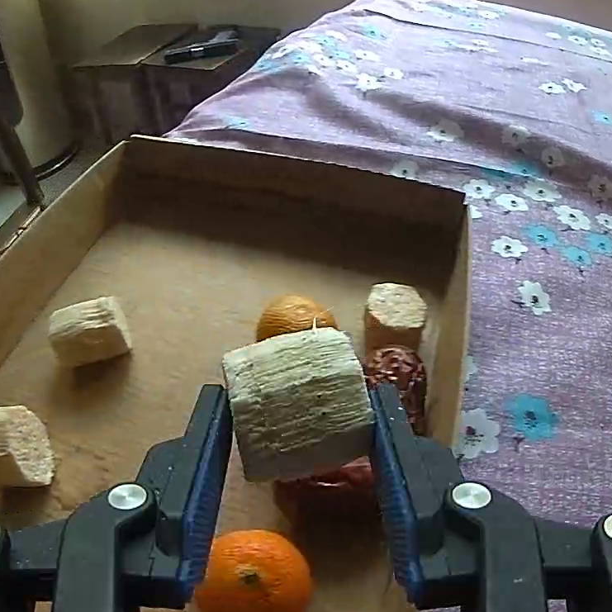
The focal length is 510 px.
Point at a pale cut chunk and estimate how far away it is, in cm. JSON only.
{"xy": [298, 393], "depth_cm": 10.7}
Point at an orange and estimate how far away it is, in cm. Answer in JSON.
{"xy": [257, 587], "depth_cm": 12.3}
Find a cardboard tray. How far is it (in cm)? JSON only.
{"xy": [178, 229], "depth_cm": 28.5}
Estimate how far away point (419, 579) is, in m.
0.064
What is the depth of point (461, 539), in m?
0.071
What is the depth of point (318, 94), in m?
0.410
